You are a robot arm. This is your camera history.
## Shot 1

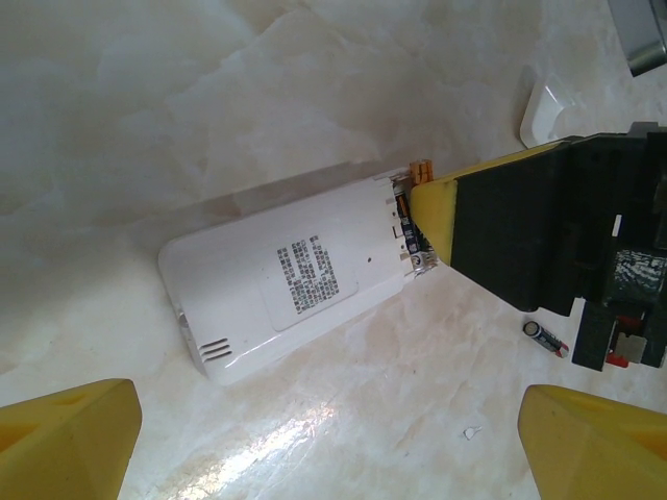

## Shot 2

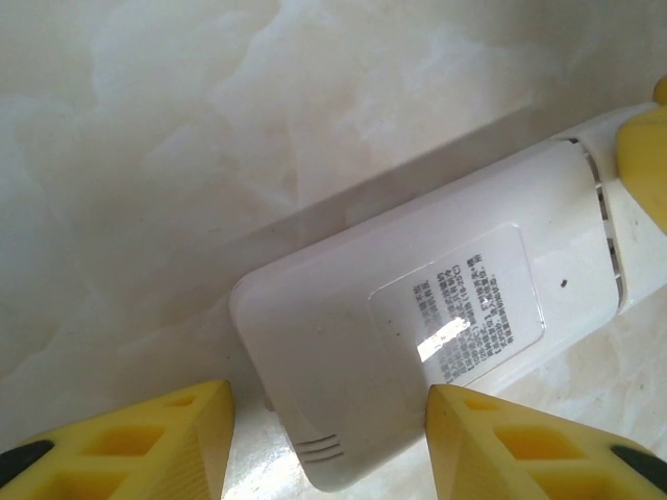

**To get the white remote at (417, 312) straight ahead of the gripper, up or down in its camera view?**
up

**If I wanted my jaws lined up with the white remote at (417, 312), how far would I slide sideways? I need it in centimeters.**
1.9 right

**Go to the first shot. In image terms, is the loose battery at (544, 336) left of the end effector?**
no

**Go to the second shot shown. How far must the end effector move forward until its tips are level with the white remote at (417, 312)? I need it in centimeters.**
0.5

